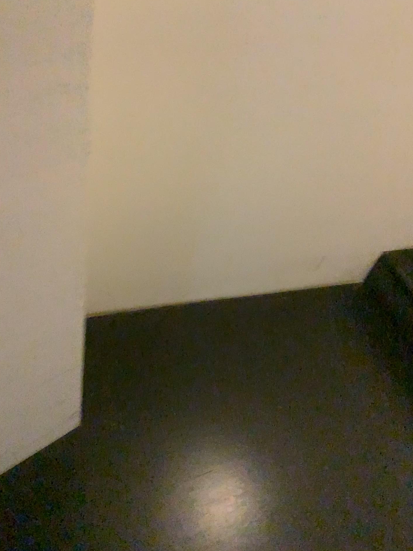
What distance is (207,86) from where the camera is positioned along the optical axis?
3.44 ft

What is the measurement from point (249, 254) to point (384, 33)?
0.74 metres

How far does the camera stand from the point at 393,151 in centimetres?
139

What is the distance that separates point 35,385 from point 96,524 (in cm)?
41

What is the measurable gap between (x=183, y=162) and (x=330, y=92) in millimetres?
406

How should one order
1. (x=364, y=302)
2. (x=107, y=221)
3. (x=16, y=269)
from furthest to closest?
(x=364, y=302), (x=107, y=221), (x=16, y=269)

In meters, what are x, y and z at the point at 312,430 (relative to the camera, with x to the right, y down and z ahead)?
(0.32, 0.47, 1.42)

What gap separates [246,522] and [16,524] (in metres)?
0.57

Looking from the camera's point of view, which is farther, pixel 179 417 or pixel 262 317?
pixel 262 317

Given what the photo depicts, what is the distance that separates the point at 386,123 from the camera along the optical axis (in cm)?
130

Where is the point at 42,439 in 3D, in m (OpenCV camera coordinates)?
(-0.42, 0.42, 1.18)

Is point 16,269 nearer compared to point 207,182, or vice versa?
point 16,269

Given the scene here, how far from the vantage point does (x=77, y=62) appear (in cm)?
63

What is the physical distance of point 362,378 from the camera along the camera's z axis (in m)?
1.60

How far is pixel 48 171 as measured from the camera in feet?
2.08

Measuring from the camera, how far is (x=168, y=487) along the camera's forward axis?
1.23 metres

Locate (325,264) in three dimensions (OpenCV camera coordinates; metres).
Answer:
(0.45, -0.04, 1.76)

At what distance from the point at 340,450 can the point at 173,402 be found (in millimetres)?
524

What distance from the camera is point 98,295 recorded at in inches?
57.9

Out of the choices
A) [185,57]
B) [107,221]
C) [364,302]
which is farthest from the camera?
[364,302]

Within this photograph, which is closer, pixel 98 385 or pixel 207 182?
pixel 207 182

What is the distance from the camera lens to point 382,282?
6.12 feet

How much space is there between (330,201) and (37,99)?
3.57ft
